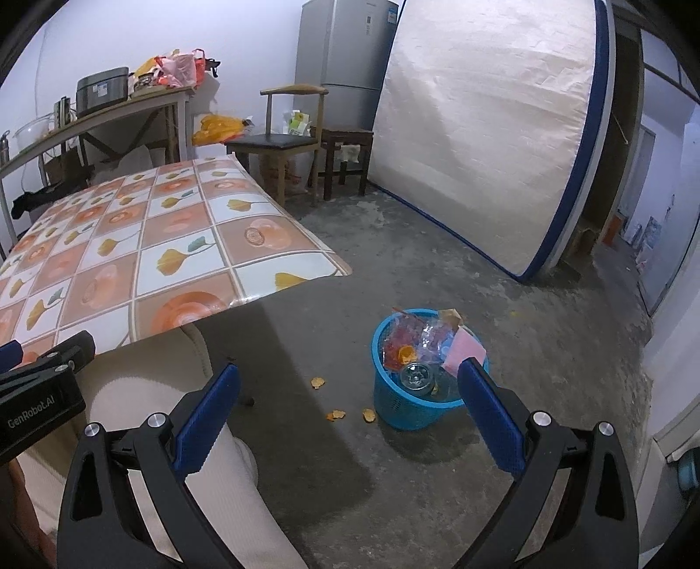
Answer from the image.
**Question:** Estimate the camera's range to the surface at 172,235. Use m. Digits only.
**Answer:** 0.254

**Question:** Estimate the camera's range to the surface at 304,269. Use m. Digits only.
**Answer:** 0.231

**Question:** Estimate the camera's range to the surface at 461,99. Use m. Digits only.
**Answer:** 1.094

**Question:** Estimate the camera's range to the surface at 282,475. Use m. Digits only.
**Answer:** 0.468

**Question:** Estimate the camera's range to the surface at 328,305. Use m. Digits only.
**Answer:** 0.890

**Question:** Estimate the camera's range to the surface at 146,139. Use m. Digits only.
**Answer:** 1.319

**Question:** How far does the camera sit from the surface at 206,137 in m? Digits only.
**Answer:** 1.620

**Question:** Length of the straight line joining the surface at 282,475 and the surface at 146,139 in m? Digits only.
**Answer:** 2.172

